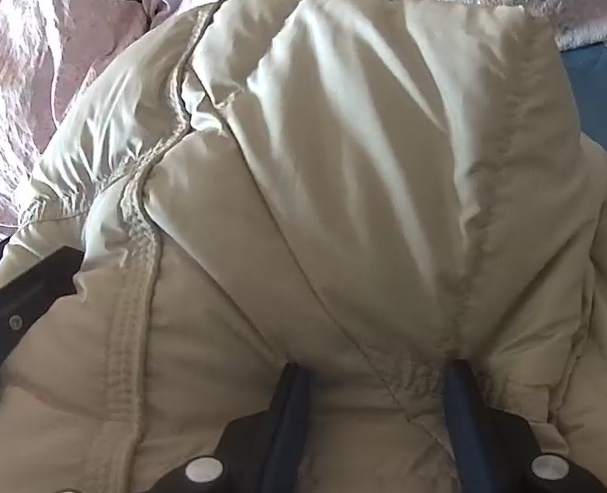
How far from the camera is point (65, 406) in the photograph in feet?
0.375

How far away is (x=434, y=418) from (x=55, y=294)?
0.439 feet

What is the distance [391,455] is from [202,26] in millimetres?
148

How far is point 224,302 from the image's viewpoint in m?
0.120

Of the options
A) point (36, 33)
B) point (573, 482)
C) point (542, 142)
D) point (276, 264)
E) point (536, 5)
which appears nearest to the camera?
point (573, 482)

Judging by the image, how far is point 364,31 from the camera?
0.112m

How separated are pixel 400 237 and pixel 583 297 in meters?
0.049

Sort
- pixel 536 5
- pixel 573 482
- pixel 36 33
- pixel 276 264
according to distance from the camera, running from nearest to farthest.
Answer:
pixel 573 482
pixel 276 264
pixel 536 5
pixel 36 33

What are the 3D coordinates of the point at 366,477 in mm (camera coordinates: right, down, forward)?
(13, 52, 98)

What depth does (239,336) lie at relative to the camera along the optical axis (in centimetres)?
11.9

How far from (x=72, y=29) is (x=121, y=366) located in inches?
16.25

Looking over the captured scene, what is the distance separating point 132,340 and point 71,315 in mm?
28

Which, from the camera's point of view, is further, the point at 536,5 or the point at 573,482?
the point at 536,5

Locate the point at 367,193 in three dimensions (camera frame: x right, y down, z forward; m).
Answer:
(0.014, -0.012, 0.107)

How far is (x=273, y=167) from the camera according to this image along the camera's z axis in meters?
0.118

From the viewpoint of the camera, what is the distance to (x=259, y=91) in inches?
5.02

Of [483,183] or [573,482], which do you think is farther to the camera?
[483,183]

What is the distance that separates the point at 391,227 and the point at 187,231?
0.054 meters

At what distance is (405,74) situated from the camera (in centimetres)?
10.4

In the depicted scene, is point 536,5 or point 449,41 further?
point 536,5

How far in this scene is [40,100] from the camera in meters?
0.437

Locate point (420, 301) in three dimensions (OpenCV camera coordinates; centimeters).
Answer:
(2.6, 1.2, 10.3)

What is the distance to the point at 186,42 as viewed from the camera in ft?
0.514
